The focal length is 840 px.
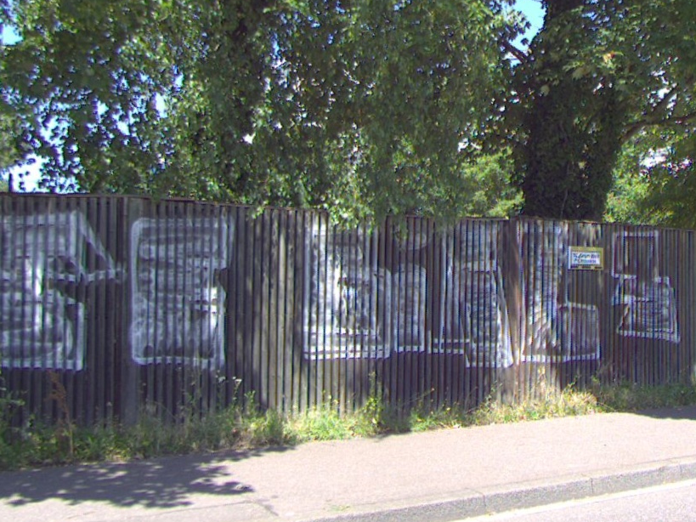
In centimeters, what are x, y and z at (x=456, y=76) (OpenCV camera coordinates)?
(102, -164, 777)

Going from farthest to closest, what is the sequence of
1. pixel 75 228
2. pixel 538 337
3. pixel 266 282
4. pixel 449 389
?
pixel 538 337 > pixel 449 389 > pixel 266 282 > pixel 75 228

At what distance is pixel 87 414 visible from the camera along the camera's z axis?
22.9 ft

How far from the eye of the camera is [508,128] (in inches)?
498

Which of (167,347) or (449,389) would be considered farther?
(449,389)

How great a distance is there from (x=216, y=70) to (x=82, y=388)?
2.87 metres

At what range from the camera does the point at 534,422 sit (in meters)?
7.79

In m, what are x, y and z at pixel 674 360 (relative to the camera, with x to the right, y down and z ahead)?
(4.16, 1.21, 10.42)

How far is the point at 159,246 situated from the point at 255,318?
1.07 meters

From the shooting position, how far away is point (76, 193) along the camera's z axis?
699cm

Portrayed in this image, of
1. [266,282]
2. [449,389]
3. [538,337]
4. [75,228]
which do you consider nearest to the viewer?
[75,228]

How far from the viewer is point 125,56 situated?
26.8 feet

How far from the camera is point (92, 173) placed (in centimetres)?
790

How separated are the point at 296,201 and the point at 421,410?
230 centimetres

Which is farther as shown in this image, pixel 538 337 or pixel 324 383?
pixel 538 337

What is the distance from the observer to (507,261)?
8.86m

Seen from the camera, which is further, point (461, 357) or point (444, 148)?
point (461, 357)

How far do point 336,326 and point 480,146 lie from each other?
17.8 feet

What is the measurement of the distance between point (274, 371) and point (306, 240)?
3.97 feet

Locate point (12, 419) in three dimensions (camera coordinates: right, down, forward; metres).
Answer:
(-2.65, 1.21, 6.76)

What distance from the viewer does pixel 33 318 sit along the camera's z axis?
6822 mm

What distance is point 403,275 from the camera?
8370 millimetres

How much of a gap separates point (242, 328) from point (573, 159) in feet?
17.9
